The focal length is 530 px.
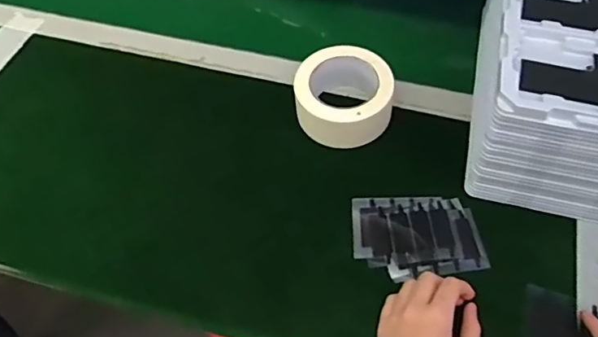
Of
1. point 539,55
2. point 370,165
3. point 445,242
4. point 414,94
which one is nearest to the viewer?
point 539,55

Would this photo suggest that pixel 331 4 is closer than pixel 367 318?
No

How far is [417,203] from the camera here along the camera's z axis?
0.544m

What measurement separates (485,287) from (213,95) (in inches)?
14.60

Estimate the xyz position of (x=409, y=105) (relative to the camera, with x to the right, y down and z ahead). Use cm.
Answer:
(13.8, -8.0, 64.2)

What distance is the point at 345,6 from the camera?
78.9cm

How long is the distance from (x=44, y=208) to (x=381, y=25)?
51.5cm

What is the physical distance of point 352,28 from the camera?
0.789 metres

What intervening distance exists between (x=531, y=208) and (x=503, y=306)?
103 millimetres

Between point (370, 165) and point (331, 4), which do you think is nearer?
point (370, 165)

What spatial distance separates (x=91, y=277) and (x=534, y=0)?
1.658 ft

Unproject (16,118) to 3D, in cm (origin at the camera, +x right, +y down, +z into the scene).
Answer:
(-33.6, -6.3, 65.4)

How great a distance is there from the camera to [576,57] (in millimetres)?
465

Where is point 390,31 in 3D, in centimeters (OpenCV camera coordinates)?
(14.1, -21.1, 77.8)

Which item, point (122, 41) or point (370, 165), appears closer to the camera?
point (370, 165)

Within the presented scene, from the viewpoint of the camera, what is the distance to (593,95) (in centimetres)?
43.8

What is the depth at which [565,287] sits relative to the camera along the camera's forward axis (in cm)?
49.1

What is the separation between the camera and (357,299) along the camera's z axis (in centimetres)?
49.3

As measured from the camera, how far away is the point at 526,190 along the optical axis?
0.516m

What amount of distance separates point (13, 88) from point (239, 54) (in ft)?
0.923

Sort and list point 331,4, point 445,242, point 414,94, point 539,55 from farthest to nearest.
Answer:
point 331,4 > point 414,94 > point 445,242 > point 539,55

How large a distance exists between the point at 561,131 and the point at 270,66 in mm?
356

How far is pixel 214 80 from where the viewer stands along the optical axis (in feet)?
2.178
